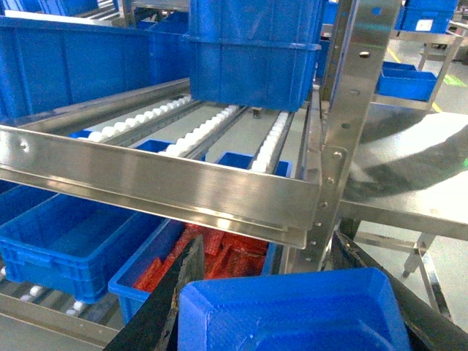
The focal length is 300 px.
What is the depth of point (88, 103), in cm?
60.6
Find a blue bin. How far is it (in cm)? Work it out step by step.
Pixel: (254, 47)
Endpoints: (194, 55), (314, 55)
Size in pixels = 314 - 194 = 120 px
Physical size ≈ 32.1 cm
Distance from the camera = focal length · physical size / size in pixels = 300 · 32.1 / 120 = 80.2 cm
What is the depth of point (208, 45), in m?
0.779
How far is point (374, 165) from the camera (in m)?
0.682
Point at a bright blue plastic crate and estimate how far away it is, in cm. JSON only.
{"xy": [344, 310], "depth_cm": 6.7}
